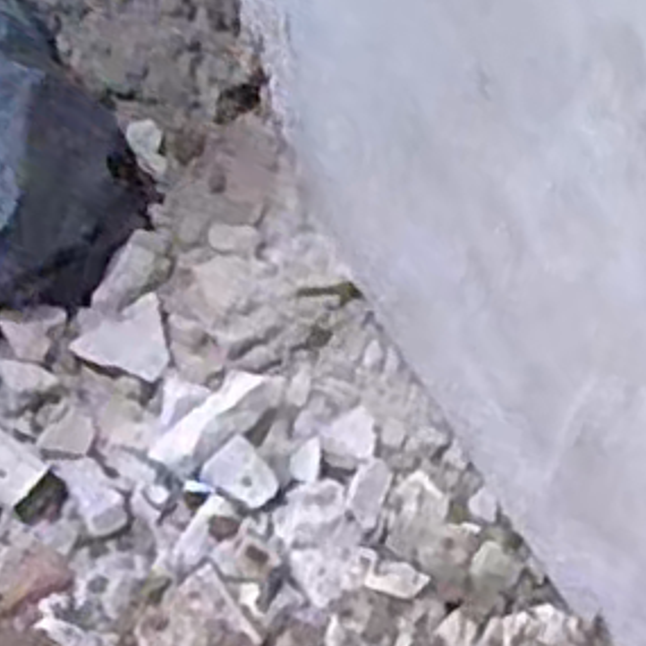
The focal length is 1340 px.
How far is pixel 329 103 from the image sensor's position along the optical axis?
905mm

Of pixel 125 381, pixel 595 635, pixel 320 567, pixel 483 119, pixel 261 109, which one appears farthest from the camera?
pixel 261 109

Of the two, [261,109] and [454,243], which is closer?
[454,243]

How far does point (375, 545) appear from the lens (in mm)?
820

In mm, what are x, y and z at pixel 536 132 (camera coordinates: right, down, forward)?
(97, -86, 619)

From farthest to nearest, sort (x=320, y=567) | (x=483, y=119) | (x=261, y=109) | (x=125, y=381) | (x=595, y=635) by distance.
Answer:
(x=261, y=109) > (x=125, y=381) > (x=320, y=567) > (x=595, y=635) > (x=483, y=119)

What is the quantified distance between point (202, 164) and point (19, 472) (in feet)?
1.00

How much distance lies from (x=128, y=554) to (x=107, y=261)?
0.756 ft

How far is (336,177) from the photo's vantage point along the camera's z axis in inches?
36.80

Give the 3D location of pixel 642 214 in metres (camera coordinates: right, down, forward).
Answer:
(0.128, -0.043, 0.544)

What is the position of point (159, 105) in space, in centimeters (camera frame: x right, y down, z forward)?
(-12.8, -17.0, 106.4)

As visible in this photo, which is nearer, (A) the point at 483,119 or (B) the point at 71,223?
(A) the point at 483,119

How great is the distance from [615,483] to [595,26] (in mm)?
239

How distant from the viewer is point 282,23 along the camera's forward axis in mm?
932

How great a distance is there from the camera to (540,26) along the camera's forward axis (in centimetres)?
57.3

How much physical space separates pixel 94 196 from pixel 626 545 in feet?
1.53

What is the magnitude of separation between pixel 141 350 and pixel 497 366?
26.7 centimetres

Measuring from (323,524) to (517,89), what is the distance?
329 mm

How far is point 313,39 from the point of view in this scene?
89.2 cm

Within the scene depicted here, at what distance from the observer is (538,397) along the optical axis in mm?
725

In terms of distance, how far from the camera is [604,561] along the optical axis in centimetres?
71.8

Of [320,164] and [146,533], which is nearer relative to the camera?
[146,533]

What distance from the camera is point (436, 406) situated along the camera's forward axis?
2.864ft
